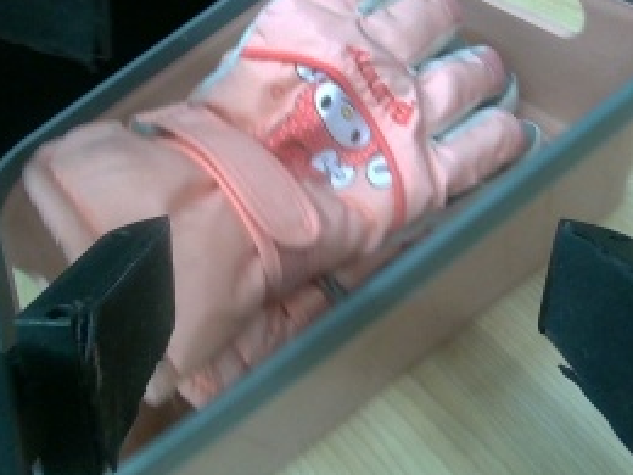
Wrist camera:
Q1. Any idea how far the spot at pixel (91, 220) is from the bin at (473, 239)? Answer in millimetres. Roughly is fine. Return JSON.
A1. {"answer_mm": 109}

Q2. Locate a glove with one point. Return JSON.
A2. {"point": [327, 135]}

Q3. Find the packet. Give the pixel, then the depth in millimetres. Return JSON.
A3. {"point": null, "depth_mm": null}

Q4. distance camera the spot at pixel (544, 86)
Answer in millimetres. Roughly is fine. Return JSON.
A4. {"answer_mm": 258}

